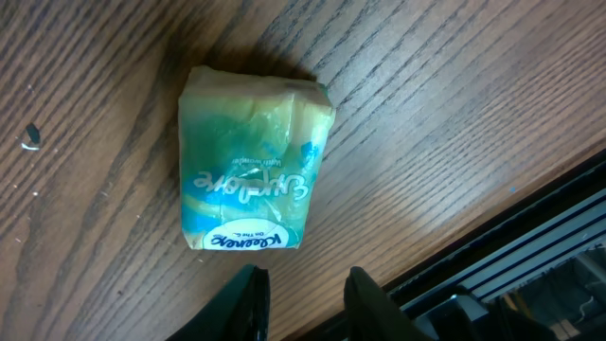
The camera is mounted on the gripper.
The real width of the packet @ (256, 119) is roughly 4.9 centimeters.
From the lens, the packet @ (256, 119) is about 9.9 centimeters away.
